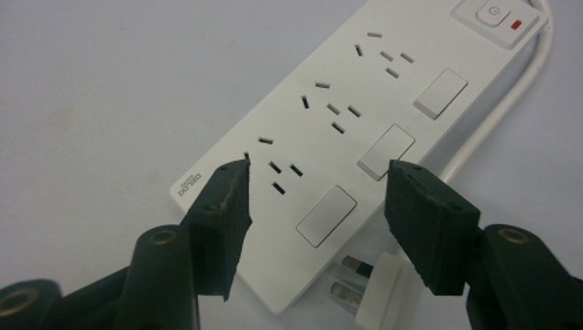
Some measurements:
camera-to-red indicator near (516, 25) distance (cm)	16.0
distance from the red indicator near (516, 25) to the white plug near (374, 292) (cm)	15.9
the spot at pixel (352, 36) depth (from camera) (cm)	17.2
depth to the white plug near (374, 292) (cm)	12.5
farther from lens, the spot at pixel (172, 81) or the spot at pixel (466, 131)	spot at pixel (172, 81)
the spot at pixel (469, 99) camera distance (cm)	15.4
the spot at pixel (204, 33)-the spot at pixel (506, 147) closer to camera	spot at pixel (506, 147)
